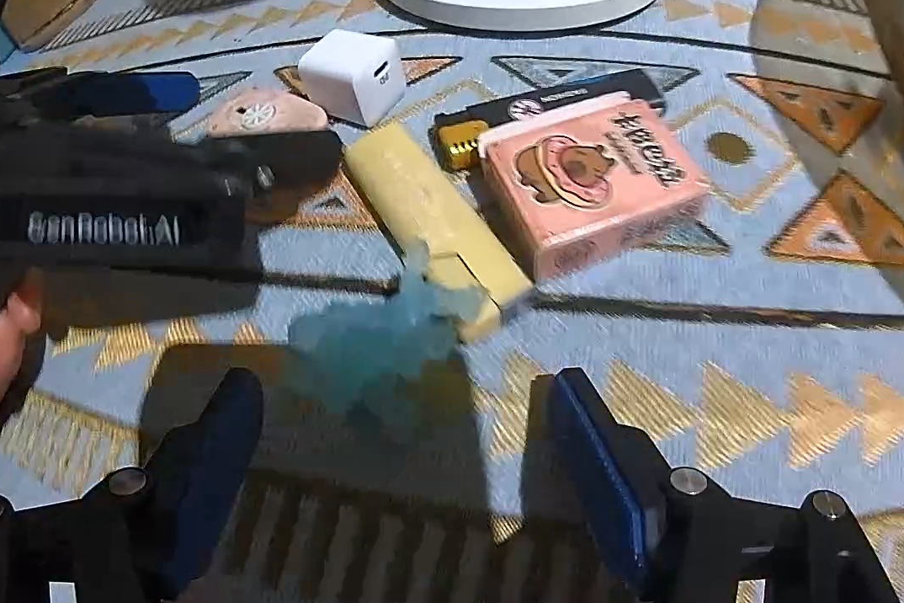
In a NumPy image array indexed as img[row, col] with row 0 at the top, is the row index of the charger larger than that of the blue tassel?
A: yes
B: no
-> B
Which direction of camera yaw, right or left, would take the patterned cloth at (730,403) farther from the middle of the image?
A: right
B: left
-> B
